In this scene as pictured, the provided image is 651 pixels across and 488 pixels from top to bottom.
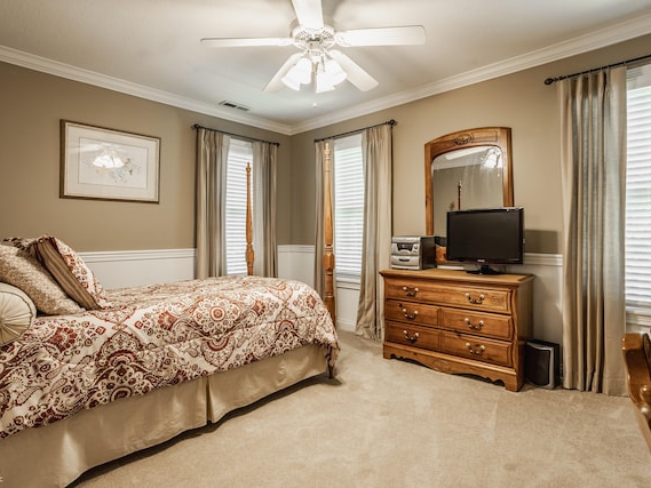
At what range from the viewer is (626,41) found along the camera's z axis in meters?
2.67

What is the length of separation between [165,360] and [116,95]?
2.82 meters

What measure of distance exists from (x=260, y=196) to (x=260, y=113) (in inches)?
39.0

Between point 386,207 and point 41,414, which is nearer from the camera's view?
point 41,414

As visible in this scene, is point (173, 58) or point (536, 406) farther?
point (173, 58)

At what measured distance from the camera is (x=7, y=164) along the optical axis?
10.1 ft

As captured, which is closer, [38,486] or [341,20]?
[38,486]

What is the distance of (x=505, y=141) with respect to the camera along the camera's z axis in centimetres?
325

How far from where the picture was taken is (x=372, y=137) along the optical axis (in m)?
4.18

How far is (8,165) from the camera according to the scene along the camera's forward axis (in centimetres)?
308

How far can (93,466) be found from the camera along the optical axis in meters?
1.85

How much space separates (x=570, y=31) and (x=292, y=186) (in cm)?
341

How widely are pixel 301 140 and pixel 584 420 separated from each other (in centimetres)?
421

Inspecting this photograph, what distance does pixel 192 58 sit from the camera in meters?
3.17

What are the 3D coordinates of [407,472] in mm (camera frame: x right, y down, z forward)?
(402, 1113, 1828)

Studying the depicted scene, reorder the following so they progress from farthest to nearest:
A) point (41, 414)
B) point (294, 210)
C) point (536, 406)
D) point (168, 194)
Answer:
point (294, 210)
point (168, 194)
point (536, 406)
point (41, 414)

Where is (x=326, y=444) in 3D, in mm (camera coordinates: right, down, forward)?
(7, 1108, 2088)

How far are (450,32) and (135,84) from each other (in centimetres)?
290

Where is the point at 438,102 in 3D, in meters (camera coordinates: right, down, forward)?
(1.12, -1.41, 3.72)

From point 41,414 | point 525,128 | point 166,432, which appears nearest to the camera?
point 41,414

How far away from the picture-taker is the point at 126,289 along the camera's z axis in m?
2.93

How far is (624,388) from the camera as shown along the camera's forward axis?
261 cm

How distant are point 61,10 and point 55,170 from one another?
4.40ft
